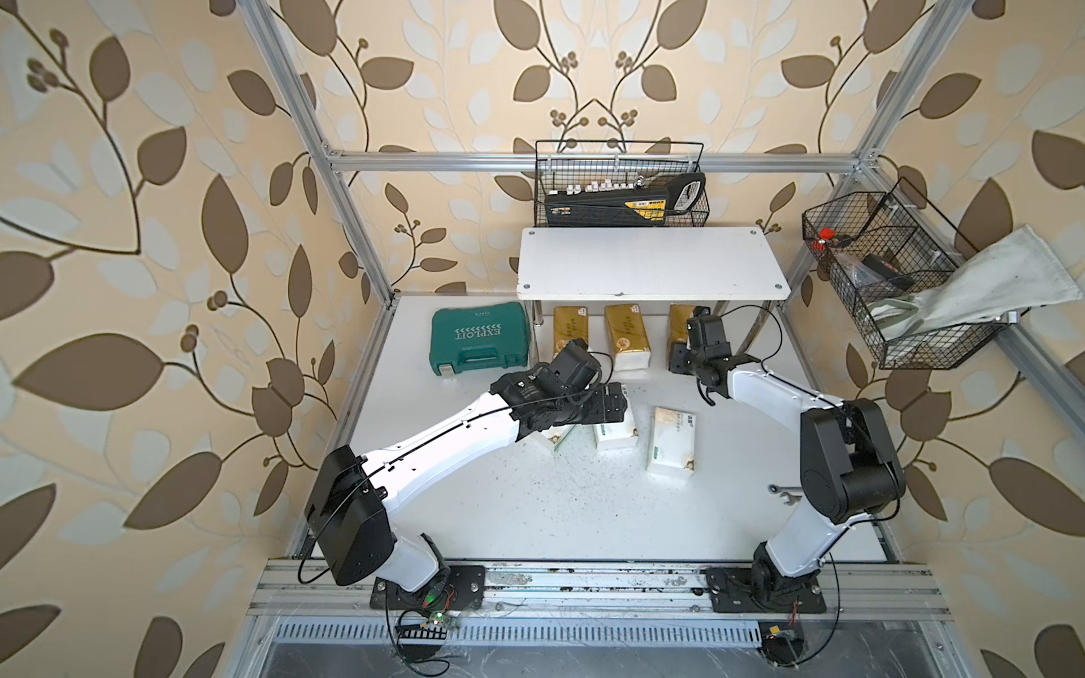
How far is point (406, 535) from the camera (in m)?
0.574
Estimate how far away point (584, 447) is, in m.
0.936
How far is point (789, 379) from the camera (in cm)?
61.0
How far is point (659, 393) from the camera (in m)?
1.022
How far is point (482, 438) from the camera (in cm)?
49.7
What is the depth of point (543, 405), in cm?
54.7
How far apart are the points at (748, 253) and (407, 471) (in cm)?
73.2
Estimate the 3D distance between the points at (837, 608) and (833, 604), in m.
0.012
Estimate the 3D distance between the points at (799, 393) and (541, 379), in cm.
35.3
